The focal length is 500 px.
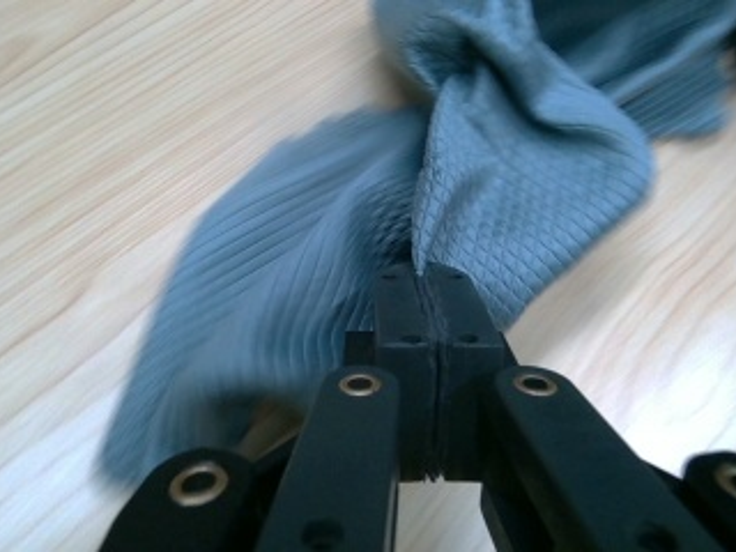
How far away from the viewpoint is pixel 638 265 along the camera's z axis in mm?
141

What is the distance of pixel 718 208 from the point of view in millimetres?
152

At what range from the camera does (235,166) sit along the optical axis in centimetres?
14.9

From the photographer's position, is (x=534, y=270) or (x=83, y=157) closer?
(x=534, y=270)

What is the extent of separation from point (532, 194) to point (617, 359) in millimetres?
51

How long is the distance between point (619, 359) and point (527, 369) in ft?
0.229

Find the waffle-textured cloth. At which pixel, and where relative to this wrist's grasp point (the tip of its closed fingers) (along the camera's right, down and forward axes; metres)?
[525,173], offset (0.028, -0.032, 0.004)

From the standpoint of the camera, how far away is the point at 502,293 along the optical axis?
10.3 cm

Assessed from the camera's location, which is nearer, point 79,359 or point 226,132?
point 79,359

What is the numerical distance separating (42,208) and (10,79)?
0.179 feet

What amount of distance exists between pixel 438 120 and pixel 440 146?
0.033ft

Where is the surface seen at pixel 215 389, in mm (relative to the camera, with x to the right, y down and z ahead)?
(-29, 22, 95)

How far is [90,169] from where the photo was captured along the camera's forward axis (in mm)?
146

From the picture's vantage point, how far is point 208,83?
16.4 cm

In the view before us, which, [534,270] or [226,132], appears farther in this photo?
[226,132]

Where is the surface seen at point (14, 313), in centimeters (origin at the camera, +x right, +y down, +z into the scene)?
(-8.9, 1.0, 12.5)

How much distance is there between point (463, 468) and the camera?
0.251 feet

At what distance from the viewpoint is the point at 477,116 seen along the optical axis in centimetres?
12.9
